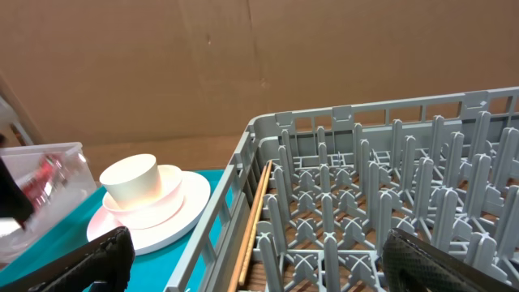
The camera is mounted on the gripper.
Input: To get my fingers lined up with the cup at (130, 178), which way and how far do I move sideways? Measure in metres. Digits only. Positive means right.
Output: -0.172
Input: How far in front of the end effector tip, along its axis, is the cup at (130, 178)? Measure in metres. Digits only.
Output: 0.230
